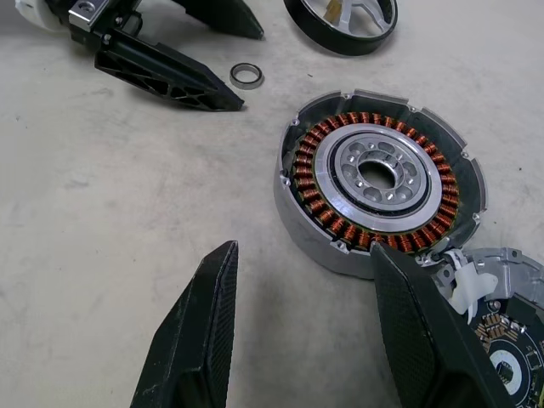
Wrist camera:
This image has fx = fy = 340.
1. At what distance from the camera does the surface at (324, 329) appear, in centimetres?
Looks like 13.0 centimetres.
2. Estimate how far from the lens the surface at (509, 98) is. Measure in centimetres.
21.8 centimetres from the camera.
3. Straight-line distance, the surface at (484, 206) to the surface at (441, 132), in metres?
That's roughly 0.043 metres.
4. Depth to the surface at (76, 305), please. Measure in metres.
It's roughly 0.125 metres from the lens.
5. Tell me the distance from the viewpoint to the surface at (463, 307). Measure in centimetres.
I'd estimate 11.3 centimetres.
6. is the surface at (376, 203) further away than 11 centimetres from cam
Yes
